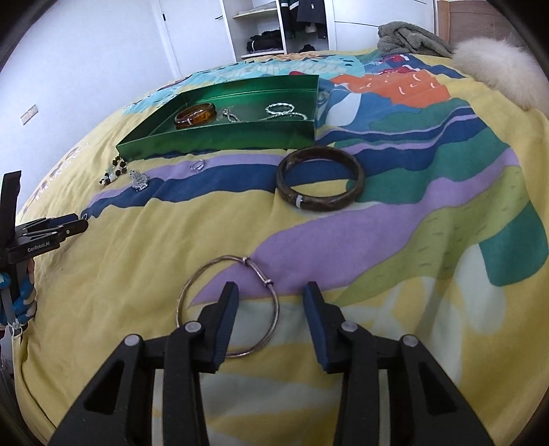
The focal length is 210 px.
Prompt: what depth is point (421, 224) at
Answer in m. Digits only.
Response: 0.113

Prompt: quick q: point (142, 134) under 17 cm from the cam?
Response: nope

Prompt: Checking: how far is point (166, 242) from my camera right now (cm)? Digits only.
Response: 15.9

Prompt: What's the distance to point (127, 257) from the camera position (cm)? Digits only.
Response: 15.6

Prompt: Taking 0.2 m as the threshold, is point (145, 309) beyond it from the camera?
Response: nope

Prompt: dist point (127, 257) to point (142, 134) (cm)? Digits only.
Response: 26.2

